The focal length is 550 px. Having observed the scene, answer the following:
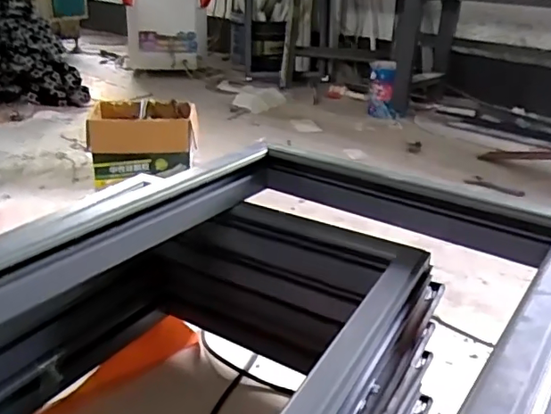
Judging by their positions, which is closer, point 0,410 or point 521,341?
point 521,341

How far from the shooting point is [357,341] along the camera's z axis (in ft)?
1.887

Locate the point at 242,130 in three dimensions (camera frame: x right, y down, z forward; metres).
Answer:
(-0.152, -0.346, 2.479)

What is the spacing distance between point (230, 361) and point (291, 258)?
284mm

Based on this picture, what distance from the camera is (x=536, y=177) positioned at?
2.102m

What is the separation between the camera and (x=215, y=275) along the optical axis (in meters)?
0.975

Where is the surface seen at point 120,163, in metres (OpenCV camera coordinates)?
(-0.502, -0.140, 1.771)

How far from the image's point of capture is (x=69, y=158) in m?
2.064

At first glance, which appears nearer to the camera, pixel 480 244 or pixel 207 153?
pixel 480 244

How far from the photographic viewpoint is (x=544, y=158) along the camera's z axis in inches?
85.17

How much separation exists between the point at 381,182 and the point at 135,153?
3.728 feet

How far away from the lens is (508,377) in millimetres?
409

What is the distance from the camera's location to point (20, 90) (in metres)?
2.520

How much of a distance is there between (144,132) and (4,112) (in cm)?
111.7

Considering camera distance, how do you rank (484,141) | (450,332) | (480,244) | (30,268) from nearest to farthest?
(30,268) < (480,244) < (450,332) < (484,141)

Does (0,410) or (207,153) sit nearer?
(0,410)

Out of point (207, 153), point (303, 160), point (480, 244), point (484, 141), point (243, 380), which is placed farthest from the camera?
point (484, 141)

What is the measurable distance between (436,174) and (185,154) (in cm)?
100.3

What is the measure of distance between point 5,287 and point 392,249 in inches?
19.25

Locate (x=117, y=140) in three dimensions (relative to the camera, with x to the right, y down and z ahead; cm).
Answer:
(-50.4, -21.2, 174.0)

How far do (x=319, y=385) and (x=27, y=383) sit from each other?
20.63 inches

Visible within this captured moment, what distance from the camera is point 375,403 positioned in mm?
585

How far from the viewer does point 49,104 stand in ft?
8.603
